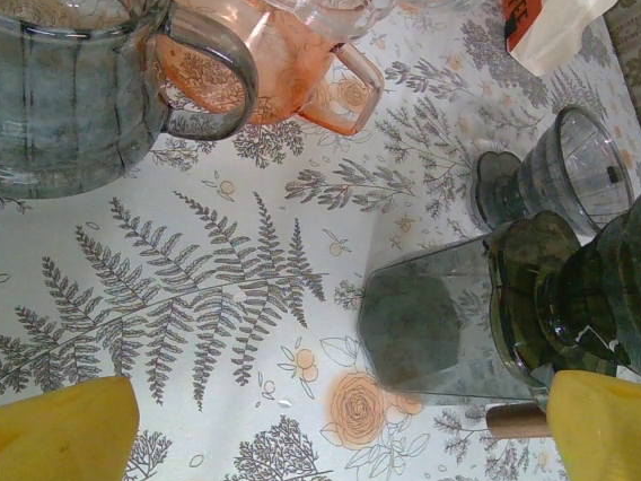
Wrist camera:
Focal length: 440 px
### Is the wooden handle at (x=518, y=419) nearer to the point the photo was taken from than the spot at pixel (x=151, y=41)? (yes/no)
no

### Can you tell me whether the spot at pixel (x=235, y=125) or the green dripper at (x=611, y=289) is closer to the camera? Tell me briefly.
The green dripper at (x=611, y=289) is closer.

### Does the spot at pixel (x=119, y=79) lie farther from the camera than the spot at pixel (x=607, y=470)? (yes/no)
yes

### Please tell me the depth of the spot at pixel (x=315, y=431) as seen from the camera. Tell me briefly.
Roughly 0.228 m from the viewpoint.

### Quick one: depth of the spot at pixel (x=53, y=337)? Tell me briefly.
I'd say 0.177 m.

### How far off is the spot at pixel (x=436, y=439) from whoever took this picture? Tell me briefly.
I'd estimate 0.270 m.

